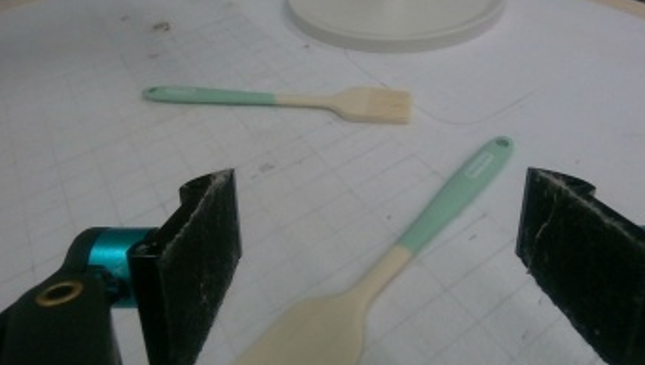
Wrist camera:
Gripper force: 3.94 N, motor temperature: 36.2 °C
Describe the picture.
Two kitchen utensils with green handles and cream heads lie on a white surface, seen between the black jaws of a gripper, with a round white base at the back.

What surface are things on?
They are on a white surface marked with a faint grid of lines.

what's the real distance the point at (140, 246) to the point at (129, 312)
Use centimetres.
15.3 centimetres.

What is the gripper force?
3.94 N

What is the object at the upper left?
It is a basting brush with a green handle and a cream-coloured head.

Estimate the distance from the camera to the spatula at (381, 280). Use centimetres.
19.5 centimetres.

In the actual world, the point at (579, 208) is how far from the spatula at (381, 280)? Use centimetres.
12.5 centimetres.

